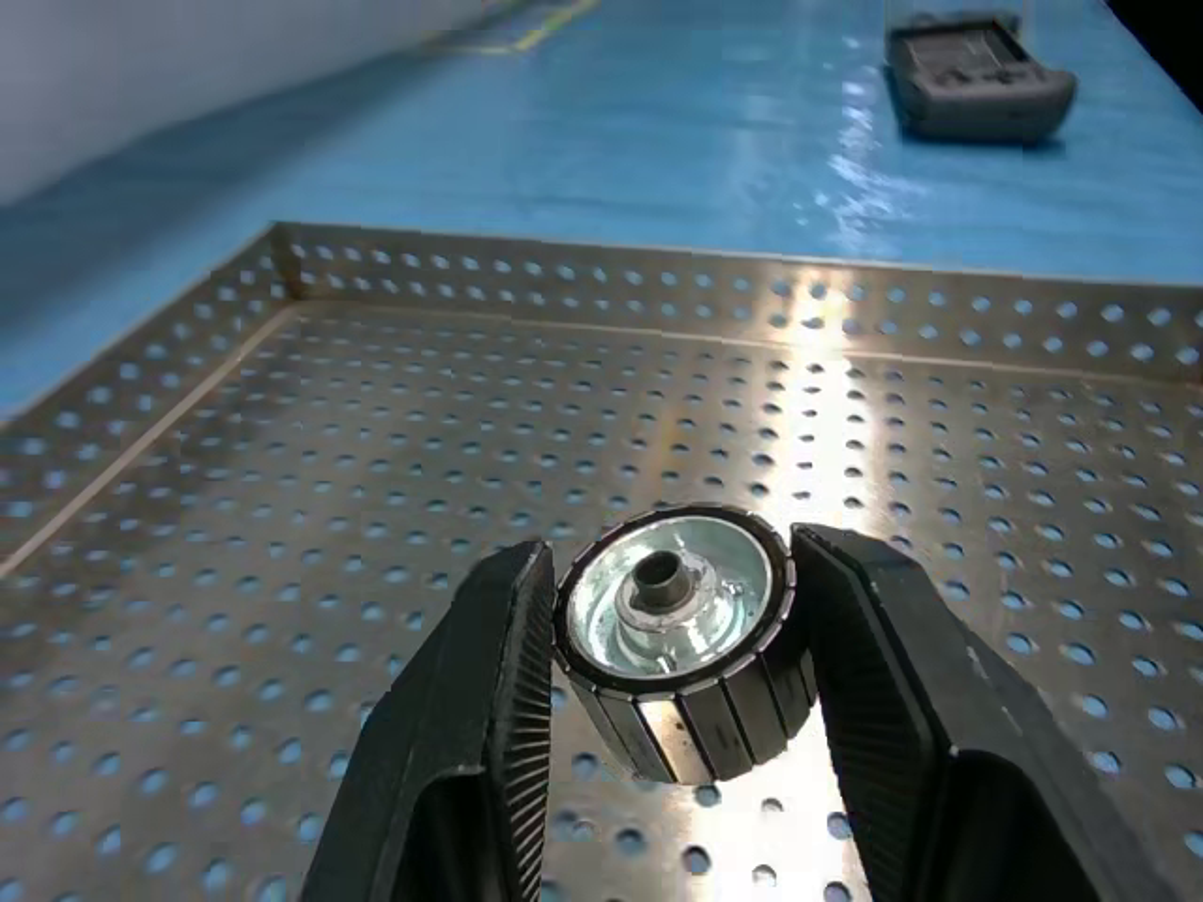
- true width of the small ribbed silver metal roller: 0.030 meters
